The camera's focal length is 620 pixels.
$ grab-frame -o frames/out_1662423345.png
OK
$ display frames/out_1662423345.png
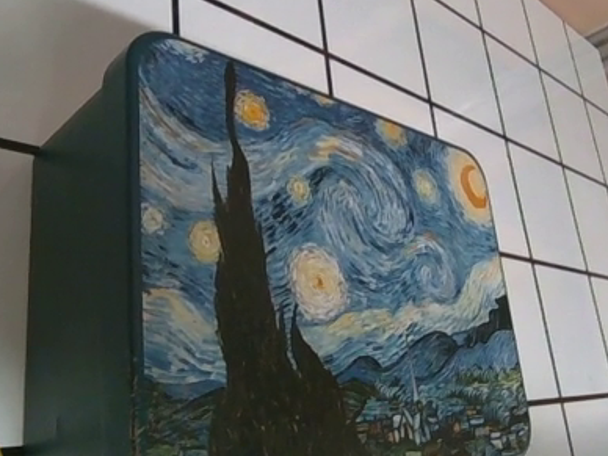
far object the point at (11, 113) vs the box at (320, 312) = The point at (11, 113)
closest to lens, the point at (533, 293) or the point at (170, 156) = The point at (170, 156)
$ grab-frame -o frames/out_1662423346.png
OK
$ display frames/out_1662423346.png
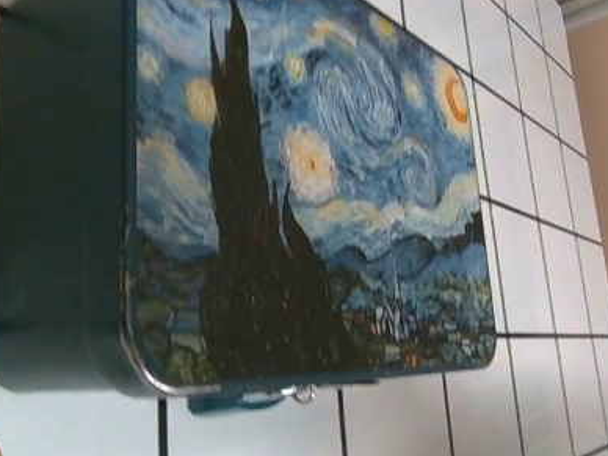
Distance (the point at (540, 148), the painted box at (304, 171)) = 466 millimeters
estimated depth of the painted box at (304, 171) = 174 millimeters
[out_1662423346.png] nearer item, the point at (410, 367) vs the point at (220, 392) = The point at (220, 392)
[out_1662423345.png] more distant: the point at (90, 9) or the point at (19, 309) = The point at (90, 9)
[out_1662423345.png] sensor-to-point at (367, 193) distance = 213 millimeters
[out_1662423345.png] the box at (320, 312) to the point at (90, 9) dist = 160 millimeters
